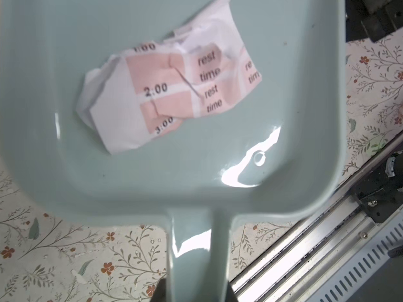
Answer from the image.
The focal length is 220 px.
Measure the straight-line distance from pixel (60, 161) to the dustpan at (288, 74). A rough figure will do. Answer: They're about 101 millimeters apart.
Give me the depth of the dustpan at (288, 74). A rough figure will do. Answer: Depth: 104 millimeters.
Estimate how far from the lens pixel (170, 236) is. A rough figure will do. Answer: About 68 millimeters from the camera.
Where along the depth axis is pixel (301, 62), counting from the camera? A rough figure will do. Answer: 104 millimeters or so.
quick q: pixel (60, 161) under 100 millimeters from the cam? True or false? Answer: True.
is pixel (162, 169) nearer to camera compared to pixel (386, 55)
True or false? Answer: True.
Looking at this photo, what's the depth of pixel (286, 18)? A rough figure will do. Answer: Somewhere near 104 millimeters.
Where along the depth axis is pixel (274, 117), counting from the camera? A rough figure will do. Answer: 102 millimeters, roughly.
